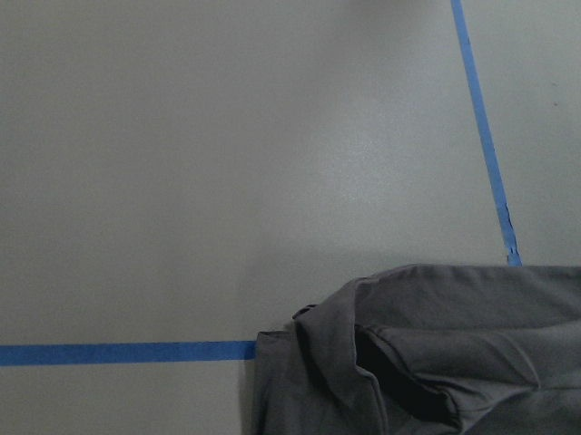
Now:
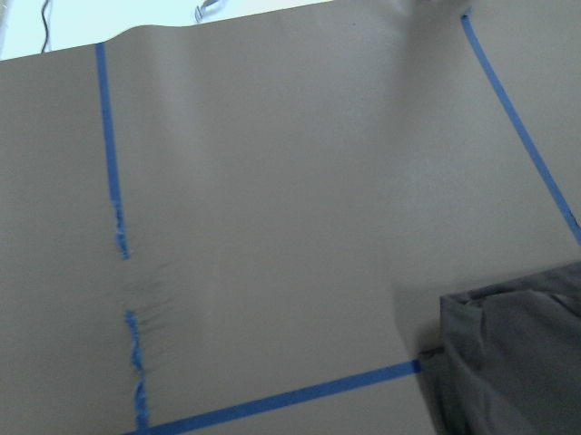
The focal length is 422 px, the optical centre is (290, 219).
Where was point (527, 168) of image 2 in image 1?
[471, 139]
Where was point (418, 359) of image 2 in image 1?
[255, 341]
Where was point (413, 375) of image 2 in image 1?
[239, 362]
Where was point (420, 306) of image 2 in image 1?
[280, 272]
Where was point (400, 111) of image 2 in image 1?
[337, 26]
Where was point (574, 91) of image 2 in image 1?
[548, 71]
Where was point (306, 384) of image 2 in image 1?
[76, 340]
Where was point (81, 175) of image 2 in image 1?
out of view
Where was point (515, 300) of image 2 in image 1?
[407, 294]
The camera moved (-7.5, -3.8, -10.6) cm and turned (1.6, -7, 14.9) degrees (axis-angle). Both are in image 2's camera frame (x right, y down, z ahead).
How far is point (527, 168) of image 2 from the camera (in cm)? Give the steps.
In image 1: (471, 139)
Lens distortion: small
Without the rotation = (471, 139) rotated by (-1.6, 7, -14.9) degrees = (506, 94)
Disparity in y = 94 − 168 = -74 px
Pixels from centre = 94 − 219 = -125 px
Depth = (focal length × move down − pixels from centre × move ahead) / disparity = (422 × (-3.8) − (-125) × (-10.6)) / (-74) = (-1603.6 − 1325) / (-74) = -2928.6 / (-74) = 39.6 cm
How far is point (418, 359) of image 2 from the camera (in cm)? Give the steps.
In image 1: (255, 341)
Lens distortion: small
Without the rotation = (255, 341) rotated by (-1.6, 7, -14.9) degrees = (340, 352)
Disparity in x = 340 − 418 = -78 px
Pixels from centre = 340 − 290 = 50 px
Depth = (focal length × move right − pixels from centre × move ahead) / disparity = (422 × (-7.5) − 50 × (-10.6)) / (-78) = (-3165 − (-530)) / (-78) = -2635 / (-78) = 33.8 cm
